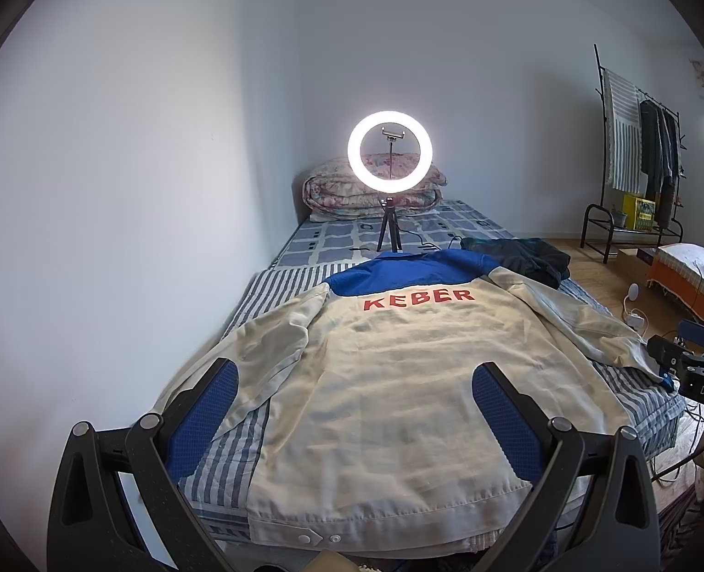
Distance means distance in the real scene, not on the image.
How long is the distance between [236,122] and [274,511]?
3.227 feet

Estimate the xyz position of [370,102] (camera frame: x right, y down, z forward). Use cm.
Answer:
(12.7, -126.9, 166.1)

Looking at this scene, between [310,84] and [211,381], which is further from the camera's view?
[310,84]

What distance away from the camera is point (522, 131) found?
1.656 meters

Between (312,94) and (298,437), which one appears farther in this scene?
(312,94)

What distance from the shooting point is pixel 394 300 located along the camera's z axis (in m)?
0.708

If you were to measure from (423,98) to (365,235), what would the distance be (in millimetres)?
1225

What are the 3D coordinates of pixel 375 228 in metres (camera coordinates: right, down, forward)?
(0.116, -0.277, 1.349)

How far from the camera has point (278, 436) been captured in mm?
385

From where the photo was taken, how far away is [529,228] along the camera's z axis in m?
2.012

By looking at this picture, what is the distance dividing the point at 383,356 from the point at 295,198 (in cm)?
122.3

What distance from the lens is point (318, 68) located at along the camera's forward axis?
1.551 metres

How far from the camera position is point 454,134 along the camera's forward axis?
5.680 feet

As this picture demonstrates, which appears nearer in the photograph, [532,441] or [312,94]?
[532,441]

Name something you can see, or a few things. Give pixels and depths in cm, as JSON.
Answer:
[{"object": "striped bed", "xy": [223, 474], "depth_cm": 31.2}, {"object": "jacket", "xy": [397, 387], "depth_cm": 45.8}]

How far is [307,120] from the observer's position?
1.728m

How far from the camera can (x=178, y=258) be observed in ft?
1.650

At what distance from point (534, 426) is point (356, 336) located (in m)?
0.535
